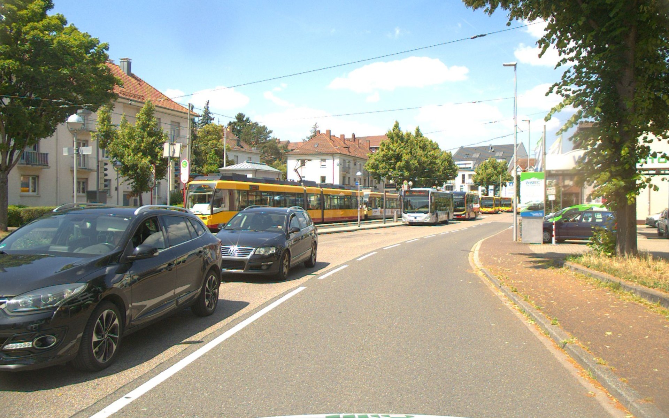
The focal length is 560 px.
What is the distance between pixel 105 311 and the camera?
5249mm

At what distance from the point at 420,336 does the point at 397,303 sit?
7.62 feet

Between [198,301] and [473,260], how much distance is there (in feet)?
37.6

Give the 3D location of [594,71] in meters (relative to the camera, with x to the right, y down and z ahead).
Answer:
(6.17, -3.09, 13.62)

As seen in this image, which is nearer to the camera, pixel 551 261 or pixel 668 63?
pixel 668 63

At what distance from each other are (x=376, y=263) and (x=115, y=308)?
10700mm

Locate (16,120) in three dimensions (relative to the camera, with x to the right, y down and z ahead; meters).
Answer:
(-14.53, -3.64, 25.27)

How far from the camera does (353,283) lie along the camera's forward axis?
11.4 meters

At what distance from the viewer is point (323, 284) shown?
11226mm

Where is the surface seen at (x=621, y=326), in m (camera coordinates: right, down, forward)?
(3.55, 1.45, 7.11)

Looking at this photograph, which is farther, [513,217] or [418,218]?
[418,218]

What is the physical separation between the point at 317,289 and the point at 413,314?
2.62 m

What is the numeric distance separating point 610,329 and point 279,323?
13.5 ft

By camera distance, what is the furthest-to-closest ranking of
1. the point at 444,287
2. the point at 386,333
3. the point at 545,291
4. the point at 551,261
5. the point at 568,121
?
the point at 551,261 → the point at 568,121 → the point at 444,287 → the point at 545,291 → the point at 386,333

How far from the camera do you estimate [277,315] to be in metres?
7.91

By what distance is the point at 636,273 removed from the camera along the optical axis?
10962 millimetres

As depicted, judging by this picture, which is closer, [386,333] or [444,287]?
[386,333]

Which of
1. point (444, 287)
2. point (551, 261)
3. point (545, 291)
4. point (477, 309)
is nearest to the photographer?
point (477, 309)

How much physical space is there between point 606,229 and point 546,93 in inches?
139

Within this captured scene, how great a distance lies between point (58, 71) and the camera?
89.0ft

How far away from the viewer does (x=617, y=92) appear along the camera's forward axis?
524 inches

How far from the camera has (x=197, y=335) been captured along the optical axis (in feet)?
22.1

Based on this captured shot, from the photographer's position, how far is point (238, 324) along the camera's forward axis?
7.20 m
